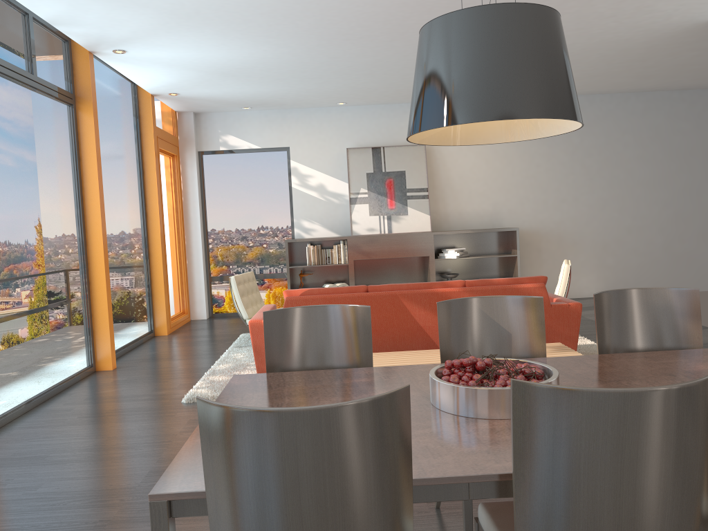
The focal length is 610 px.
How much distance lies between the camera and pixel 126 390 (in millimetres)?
5283

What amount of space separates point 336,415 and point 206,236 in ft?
28.2

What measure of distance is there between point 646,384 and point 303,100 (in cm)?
740

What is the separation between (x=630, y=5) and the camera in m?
5.46

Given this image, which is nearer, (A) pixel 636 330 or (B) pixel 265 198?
(A) pixel 636 330

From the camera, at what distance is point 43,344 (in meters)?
5.16

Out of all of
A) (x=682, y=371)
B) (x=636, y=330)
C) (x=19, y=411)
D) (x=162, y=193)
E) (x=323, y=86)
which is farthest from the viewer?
(x=162, y=193)

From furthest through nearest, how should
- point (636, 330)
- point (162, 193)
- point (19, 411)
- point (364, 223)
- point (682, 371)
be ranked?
point (364, 223)
point (162, 193)
point (19, 411)
point (636, 330)
point (682, 371)

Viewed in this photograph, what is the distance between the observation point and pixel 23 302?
4.88 metres

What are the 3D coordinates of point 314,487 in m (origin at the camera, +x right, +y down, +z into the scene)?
(-0.08, 0.47, 1.26)

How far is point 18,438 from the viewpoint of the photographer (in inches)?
164

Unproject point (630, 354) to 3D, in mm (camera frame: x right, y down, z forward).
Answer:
(1188, 404, 2630)

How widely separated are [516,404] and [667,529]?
41 centimetres

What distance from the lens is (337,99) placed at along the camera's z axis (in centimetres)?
889

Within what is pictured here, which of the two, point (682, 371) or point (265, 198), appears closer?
point (682, 371)

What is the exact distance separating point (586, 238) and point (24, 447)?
821 centimetres

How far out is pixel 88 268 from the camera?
6.08m

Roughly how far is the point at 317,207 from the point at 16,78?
16.7 ft

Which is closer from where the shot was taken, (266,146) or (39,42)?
(39,42)

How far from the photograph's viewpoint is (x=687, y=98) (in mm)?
9507

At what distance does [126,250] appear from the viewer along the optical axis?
726cm

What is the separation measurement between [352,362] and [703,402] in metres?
1.65

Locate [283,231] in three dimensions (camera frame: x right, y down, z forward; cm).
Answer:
(-110, -44, 956)
